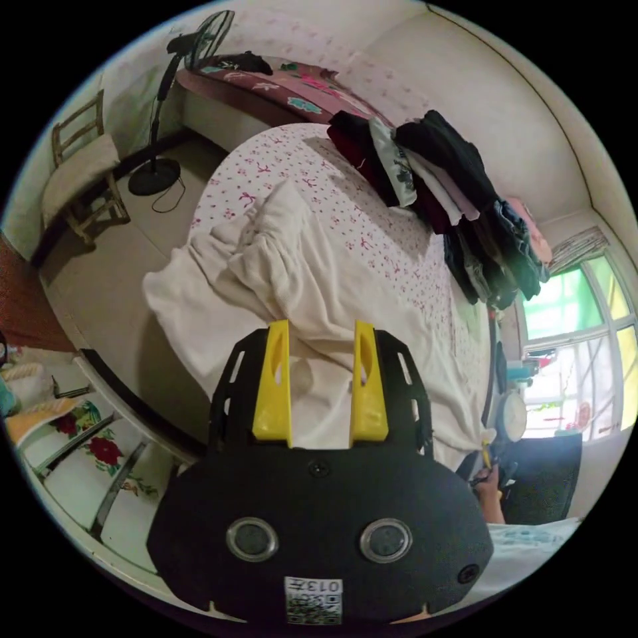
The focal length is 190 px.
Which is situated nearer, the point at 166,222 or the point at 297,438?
the point at 297,438

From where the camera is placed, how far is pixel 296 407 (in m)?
0.18

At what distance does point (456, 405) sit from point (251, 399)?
1.601 ft

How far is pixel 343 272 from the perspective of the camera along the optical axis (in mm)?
231

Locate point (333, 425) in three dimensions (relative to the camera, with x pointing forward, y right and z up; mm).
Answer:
(196, 13, -116)

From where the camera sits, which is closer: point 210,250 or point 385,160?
point 210,250

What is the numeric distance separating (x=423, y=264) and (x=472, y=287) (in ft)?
0.95

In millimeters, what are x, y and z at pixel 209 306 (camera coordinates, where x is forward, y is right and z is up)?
(137, -92, 15)

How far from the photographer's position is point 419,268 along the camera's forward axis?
370 mm

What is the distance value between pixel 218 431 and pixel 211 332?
0.09 metres

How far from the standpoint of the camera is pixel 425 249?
41.5cm

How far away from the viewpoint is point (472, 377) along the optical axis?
462mm

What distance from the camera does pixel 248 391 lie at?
75 millimetres

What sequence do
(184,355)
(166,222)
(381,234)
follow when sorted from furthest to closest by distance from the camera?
(166,222)
(381,234)
(184,355)

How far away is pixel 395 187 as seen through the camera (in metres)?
0.30

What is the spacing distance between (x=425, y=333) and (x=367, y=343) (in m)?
0.24

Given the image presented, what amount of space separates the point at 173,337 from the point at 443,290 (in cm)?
53.8

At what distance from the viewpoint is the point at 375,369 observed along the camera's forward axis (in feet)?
0.28

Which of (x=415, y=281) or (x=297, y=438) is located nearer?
(x=297, y=438)

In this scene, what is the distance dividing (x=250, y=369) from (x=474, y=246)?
26.50 inches

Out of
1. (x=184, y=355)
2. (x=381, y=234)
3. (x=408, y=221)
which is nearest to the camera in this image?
(x=184, y=355)

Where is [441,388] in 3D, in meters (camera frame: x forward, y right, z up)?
(0.303, 0.229, -0.123)

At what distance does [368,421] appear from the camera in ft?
0.21
